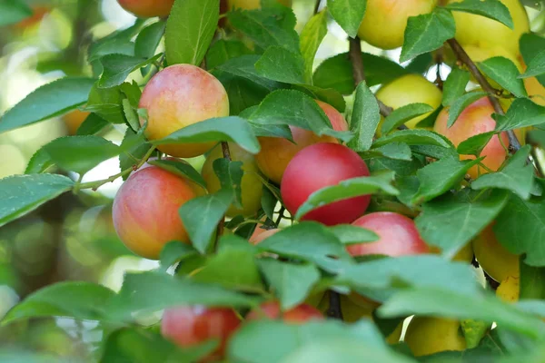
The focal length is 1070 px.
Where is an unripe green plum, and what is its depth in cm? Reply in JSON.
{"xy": [182, 105], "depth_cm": 45.3}
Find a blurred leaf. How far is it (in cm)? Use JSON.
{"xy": [216, 133], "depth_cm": 40.6}
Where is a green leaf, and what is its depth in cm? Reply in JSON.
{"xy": [168, 295], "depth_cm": 33.9}
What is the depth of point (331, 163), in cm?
43.0
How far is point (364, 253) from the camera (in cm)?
42.1
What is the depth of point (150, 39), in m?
0.548
